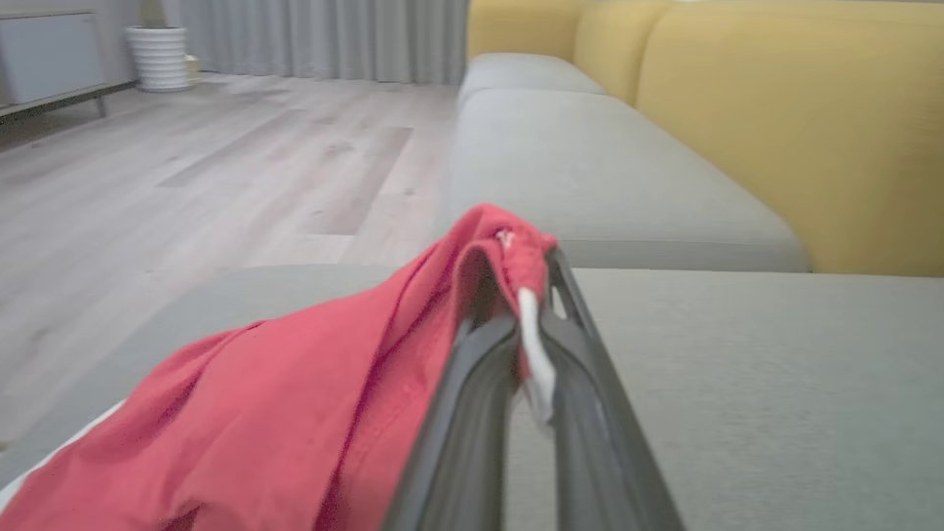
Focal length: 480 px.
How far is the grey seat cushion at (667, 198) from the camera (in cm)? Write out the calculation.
Physical size ≈ 62.9 cm
Endpoints: (453, 149), (787, 226)
Size in the image = sqrt((787 - 453)^2 + (226 - 149)^2) = 343 px
Distance = focal length * physical size / size in the image = 480 * 62.9 / 343 = 88.0 cm
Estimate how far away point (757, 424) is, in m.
0.311
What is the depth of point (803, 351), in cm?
38.3
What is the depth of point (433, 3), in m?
3.514
